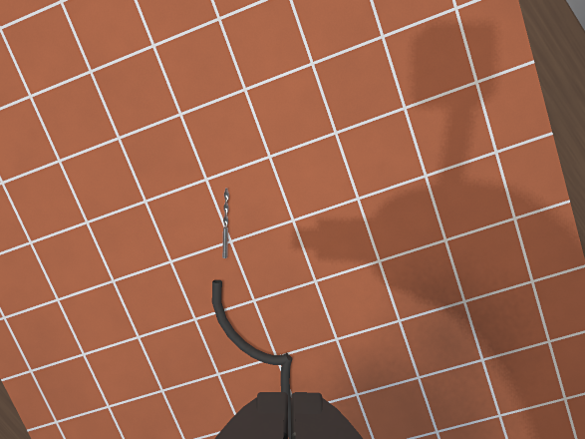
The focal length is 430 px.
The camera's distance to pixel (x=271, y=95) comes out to 28 cm.
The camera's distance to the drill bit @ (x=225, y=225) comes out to 30 cm.
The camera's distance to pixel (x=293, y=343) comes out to 31 cm.
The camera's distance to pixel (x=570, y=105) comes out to 27 cm.
